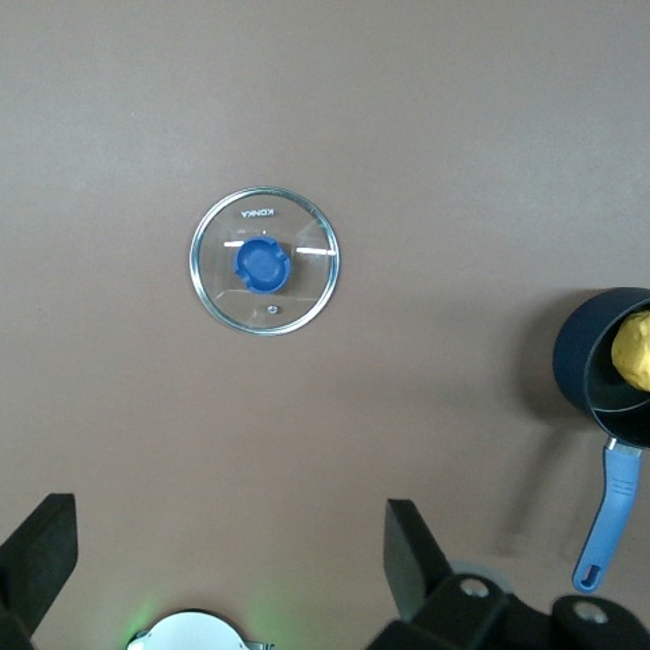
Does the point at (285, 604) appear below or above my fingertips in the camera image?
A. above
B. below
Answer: B.
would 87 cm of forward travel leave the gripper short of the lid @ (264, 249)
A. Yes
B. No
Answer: B.
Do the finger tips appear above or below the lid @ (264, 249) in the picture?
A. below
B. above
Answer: A.
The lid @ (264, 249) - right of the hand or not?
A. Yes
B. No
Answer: A.
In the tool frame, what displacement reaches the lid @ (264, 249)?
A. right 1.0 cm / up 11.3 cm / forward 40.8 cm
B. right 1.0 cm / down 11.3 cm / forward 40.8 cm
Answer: A.
